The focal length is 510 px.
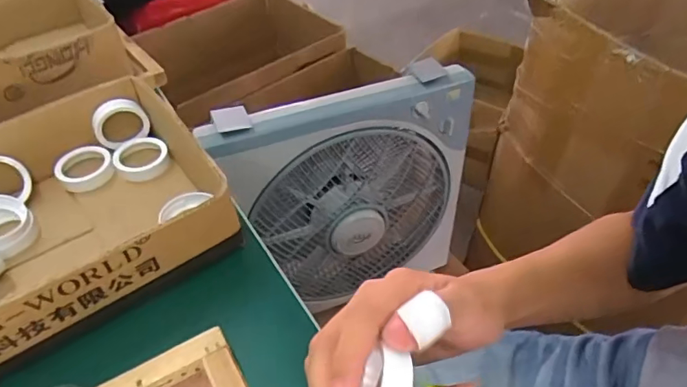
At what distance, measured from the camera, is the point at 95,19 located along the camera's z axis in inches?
28.92

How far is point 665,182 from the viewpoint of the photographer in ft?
1.19

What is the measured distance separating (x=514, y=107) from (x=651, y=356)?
49.7cm

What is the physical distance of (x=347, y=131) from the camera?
2.086 feet

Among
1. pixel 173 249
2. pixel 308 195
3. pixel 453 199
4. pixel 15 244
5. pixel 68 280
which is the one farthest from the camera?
pixel 453 199

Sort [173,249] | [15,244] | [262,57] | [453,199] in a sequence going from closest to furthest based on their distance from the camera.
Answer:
[173,249] → [15,244] → [453,199] → [262,57]

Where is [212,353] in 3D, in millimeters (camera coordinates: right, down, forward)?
(-94, 115, 363)

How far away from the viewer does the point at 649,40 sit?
1.09m

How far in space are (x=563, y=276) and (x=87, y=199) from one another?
43.4 centimetres

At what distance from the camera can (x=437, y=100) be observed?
66.5cm

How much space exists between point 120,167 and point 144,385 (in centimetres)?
23.4

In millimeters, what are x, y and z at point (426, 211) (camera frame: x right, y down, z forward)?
(130, 28, 790)

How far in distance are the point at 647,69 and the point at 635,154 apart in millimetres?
111

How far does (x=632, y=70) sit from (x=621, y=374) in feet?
1.19

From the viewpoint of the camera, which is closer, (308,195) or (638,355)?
(638,355)

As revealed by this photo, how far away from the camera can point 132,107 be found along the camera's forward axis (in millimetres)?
520

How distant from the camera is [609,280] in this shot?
16.76 inches

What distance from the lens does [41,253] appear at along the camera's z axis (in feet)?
1.49

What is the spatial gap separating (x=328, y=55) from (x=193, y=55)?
496 mm

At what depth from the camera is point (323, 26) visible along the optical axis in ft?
5.12

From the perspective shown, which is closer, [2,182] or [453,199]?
[2,182]

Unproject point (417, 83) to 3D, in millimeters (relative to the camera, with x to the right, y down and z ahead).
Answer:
(95, -141, 650)

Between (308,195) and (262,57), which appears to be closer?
(308,195)
